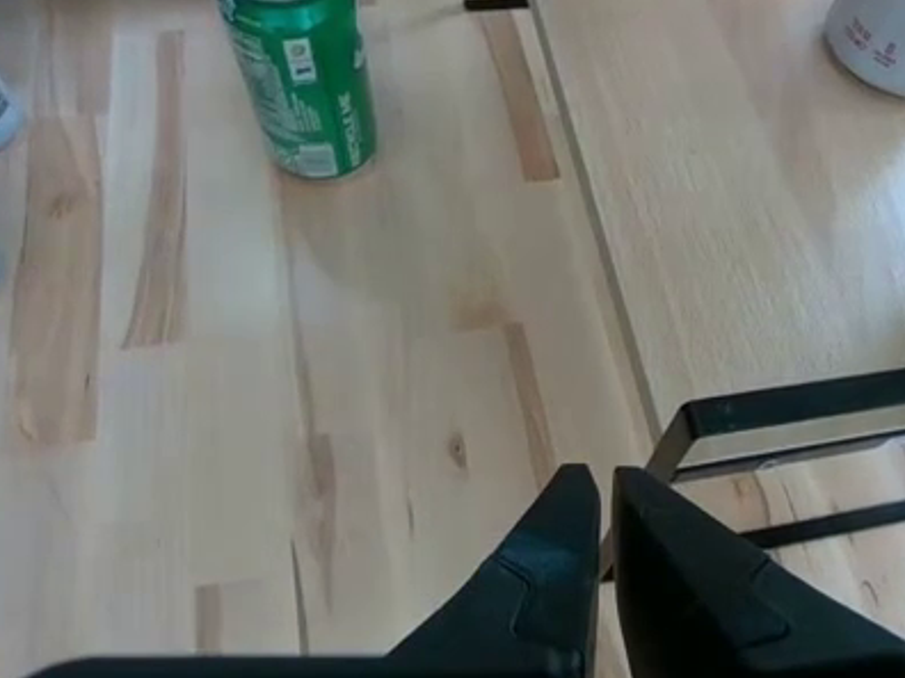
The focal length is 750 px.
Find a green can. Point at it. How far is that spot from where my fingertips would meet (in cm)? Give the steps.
Where the fingertips would meet: at (620, 503), depth ~ 10.9 cm
Green can: at (286, 10), depth ~ 33.6 cm
Forward = object depth - fingertip depth = 33.6 - 10.9 = 22.7 cm
Right of the fingertips ~ -13.0 cm
Down from the fingertips ~ -18.5 cm
Distance = sqrt(forward**2 + right**2 + down**2) = sqrt(22.7**2 + (-13.0)**2 + (-18.5)**2) = 32.0 cm
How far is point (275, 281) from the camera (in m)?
0.407
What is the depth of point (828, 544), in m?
0.370
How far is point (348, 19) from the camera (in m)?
0.358
